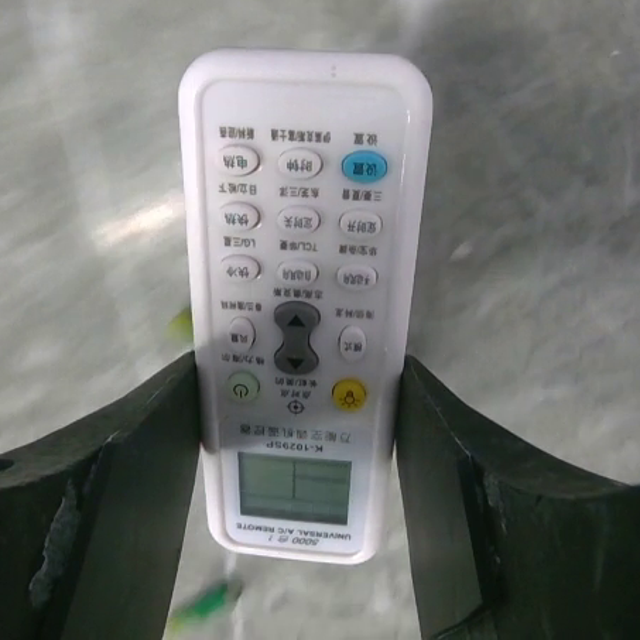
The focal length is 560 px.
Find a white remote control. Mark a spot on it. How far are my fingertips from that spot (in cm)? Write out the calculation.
Where the fingertips would meet: pixel (298, 366), depth ≈ 14.9 cm
White remote control: pixel (305, 144), depth ≈ 10.9 cm
Forward = object depth - fingertip depth = 10.9 - 14.9 = -4.0 cm
Right of the fingertips ≈ 0.3 cm
Down from the fingertips ≈ -4.8 cm
Distance = √(forward² + right² + down²) = √((-4.0)² + 0.3² + (-4.8)²) = 6.3 cm
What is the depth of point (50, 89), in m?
0.192
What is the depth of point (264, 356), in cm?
12.9
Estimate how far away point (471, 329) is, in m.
0.188
